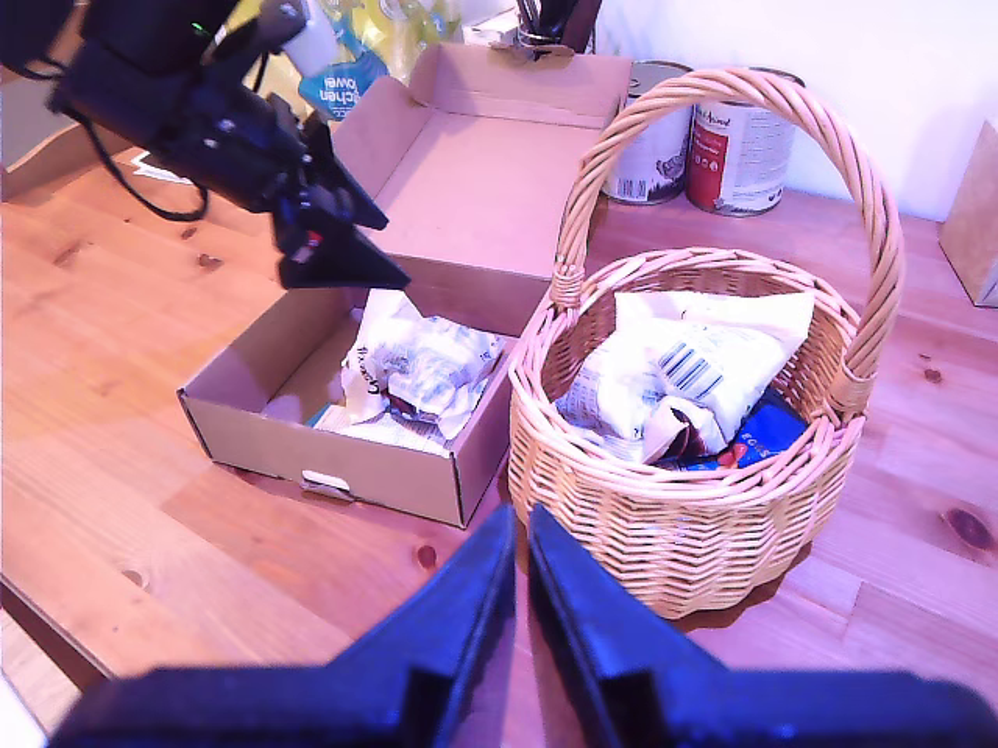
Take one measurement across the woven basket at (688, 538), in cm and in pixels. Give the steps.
Real size ≈ 17.8 cm
Edge pixels: (552, 286), (867, 397)
Size in pixels = √((867 − 552)² + (397 − 286)²) = 334 px
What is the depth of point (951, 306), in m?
0.611
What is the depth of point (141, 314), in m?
0.651
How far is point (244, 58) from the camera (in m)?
0.359
